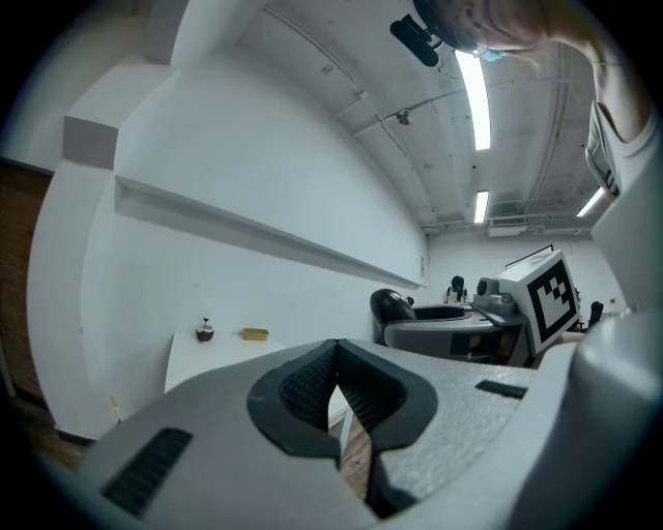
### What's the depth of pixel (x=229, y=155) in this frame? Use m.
0.76 metres.

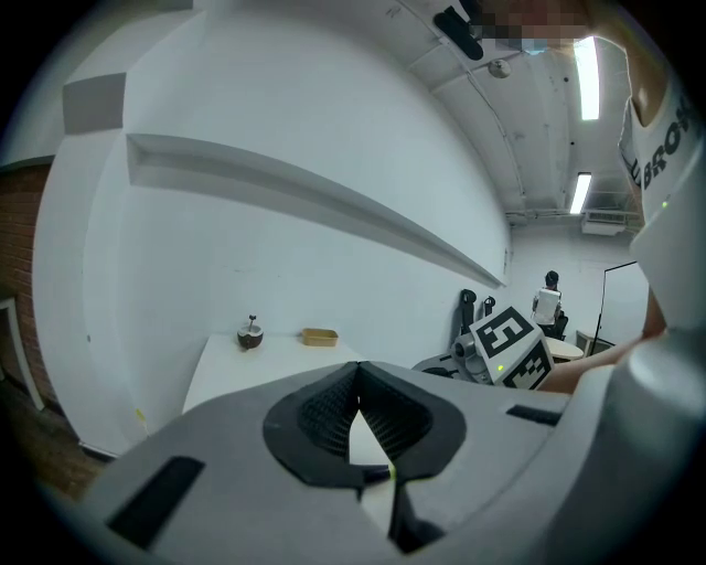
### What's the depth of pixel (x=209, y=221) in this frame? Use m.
0.54 metres.

